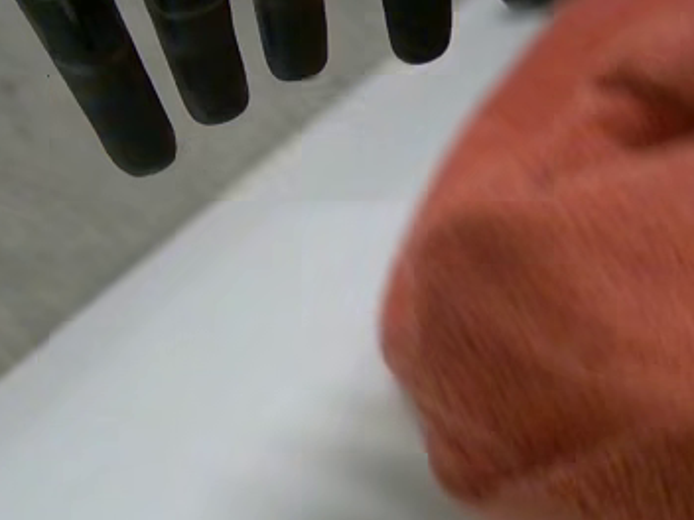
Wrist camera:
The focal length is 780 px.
Question: What's the spatial distance between the point at x=16, y=430 and the point at x=150, y=58 in m?
Answer: 0.348

Question: Would the point at x=150, y=58 be more than 1 m from the camera in this shot? Answer yes or no.
Answer: No.

Question: Report the depth value at the point at x=16, y=430. Answer in m.
Answer: 0.477

Question: How far would I have to move to get from the point at x=304, y=186 to the point at x=160, y=424 in a straight line in m?
Answer: 0.252

